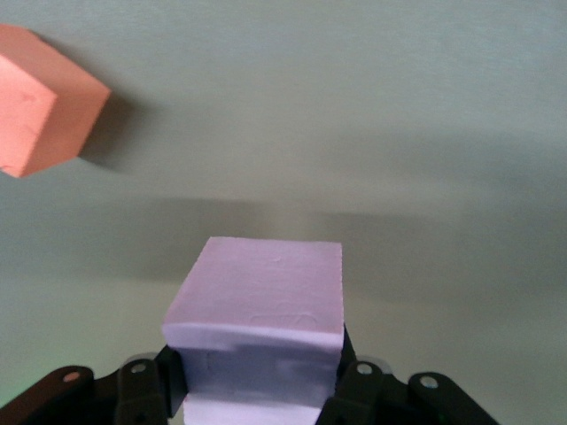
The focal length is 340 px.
Prompt: how far apart the orange block at (41, 102) and the pale blue-lilac block at (257, 293)
Response: Close to 15.8 cm.

Prompt: distance from camera to the orange block at (41, 102)?
Response: 18.1 cm, roughly.

Prompt: does the spot at pixel (332, 384) exceed 5 cm in distance from the camera
Response: yes

Prompt: Compare the depth of the spot at pixel (154, 274) and the pale blue-lilac block at (257, 293). Which is farther?
Response: The spot at pixel (154, 274) lies farther out.

